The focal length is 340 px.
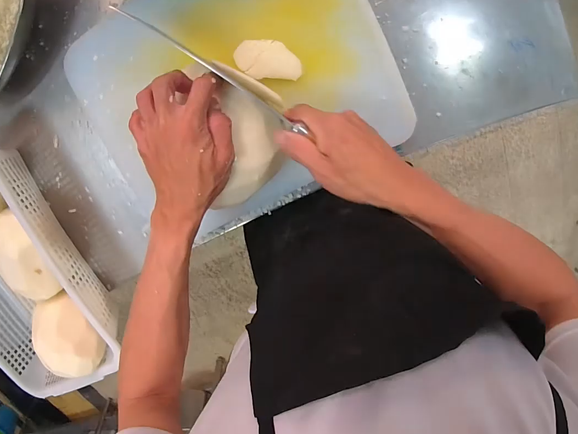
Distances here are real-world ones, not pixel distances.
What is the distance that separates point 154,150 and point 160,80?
67mm

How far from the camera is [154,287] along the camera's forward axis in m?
0.31

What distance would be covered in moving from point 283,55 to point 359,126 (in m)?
0.16

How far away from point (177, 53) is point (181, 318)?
0.31 meters

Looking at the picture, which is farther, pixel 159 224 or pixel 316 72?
pixel 316 72

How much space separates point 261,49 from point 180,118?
0.535 feet

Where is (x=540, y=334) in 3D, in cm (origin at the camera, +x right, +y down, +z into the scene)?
(17.5, 7.6, 17.6)

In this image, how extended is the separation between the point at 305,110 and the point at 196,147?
0.354ft

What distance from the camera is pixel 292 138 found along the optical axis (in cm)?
30.9

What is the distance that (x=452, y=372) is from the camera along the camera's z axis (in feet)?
0.56

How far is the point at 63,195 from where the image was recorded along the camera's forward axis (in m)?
0.46

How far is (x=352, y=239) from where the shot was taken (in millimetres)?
372

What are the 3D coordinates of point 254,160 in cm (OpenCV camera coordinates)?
(-3.5, -5.8, 34.3)

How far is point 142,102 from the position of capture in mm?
294

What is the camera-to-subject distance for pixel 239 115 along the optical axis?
1.081 feet

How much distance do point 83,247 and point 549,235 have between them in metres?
2.03

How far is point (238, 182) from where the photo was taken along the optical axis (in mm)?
352

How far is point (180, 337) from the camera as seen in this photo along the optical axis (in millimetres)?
341

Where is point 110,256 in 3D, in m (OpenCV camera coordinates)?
(-0.305, 0.057, 0.517)
